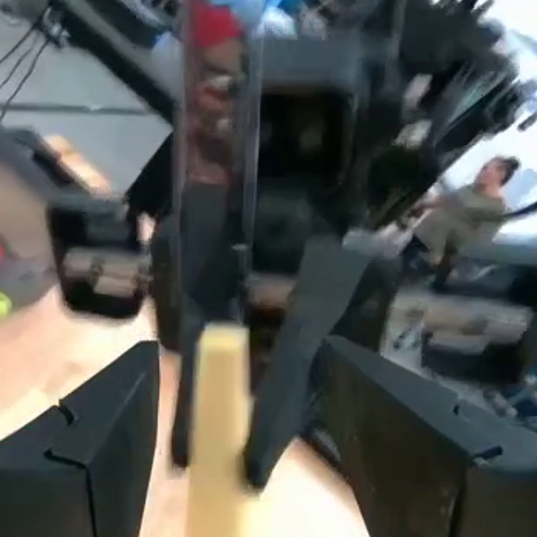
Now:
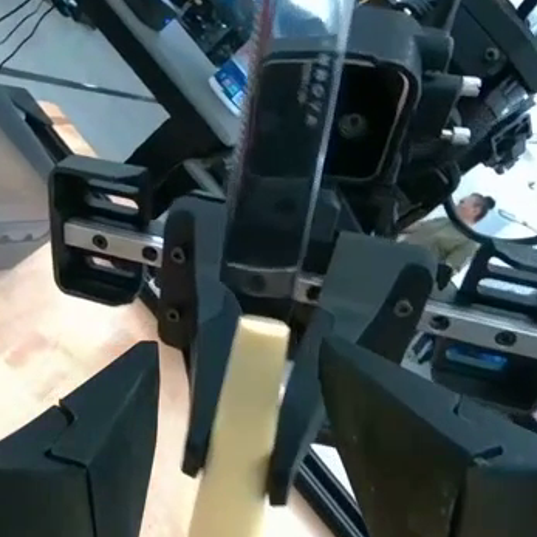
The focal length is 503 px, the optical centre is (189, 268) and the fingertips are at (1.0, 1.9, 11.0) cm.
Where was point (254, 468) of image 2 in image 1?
[233, 464]
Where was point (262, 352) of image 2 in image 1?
[223, 356]
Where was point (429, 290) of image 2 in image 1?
[396, 285]
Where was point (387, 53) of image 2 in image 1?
[330, 74]
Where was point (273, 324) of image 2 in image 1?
[233, 330]
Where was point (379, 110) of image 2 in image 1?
[330, 125]
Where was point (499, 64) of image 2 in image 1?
[447, 61]
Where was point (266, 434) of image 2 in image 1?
[237, 433]
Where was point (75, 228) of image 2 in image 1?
[75, 258]
